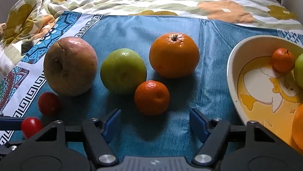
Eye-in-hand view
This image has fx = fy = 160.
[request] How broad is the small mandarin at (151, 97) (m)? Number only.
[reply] 0.036
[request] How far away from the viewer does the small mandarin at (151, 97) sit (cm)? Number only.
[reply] 15.7
